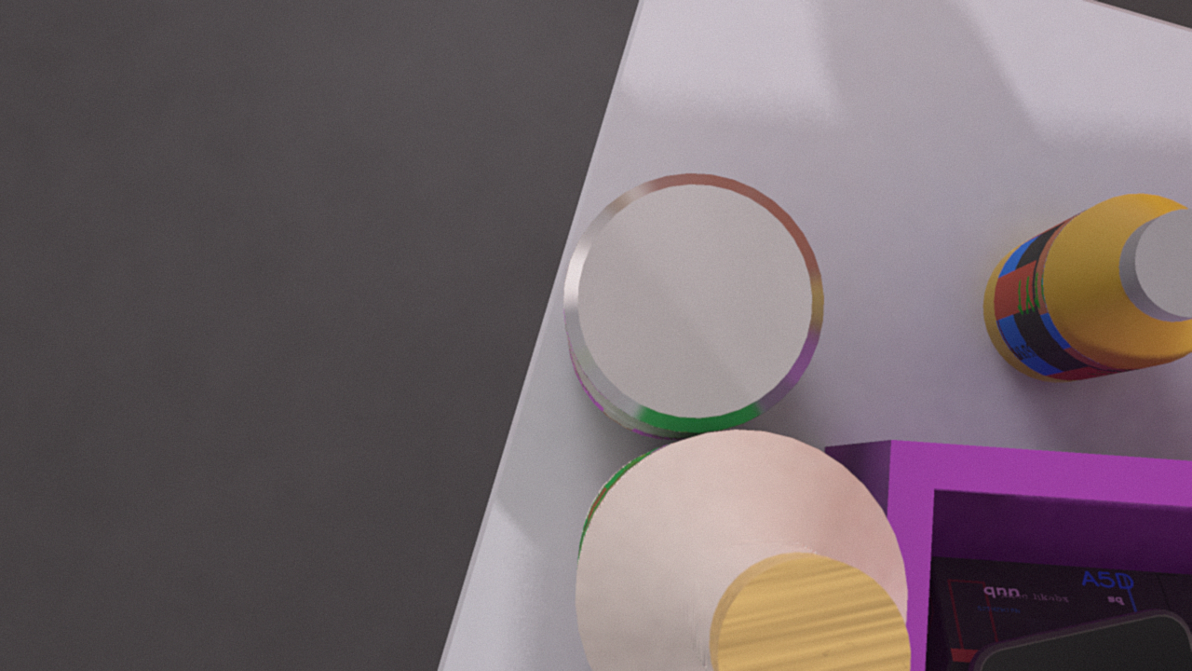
### what is distance of the bottle at (731, 568) to the camera
Approx. 27.8 centimetres.

### If I'm looking through this camera, how far away is the can at (691, 306)?
Approx. 43.9 centimetres.

### Say the depth of pixel (55, 290).
Approx. 117.6 centimetres.

### Checking: how far is the can at (691, 306) from the bottle at (731, 568)?
Approx. 16.9 centimetres.

### how far away is pixel (915, 497) from the camera in this shot
Approx. 42.5 centimetres.

### Q: distance between pixel (55, 290) and pixel (1060, 276)?
Approx. 89.7 centimetres.

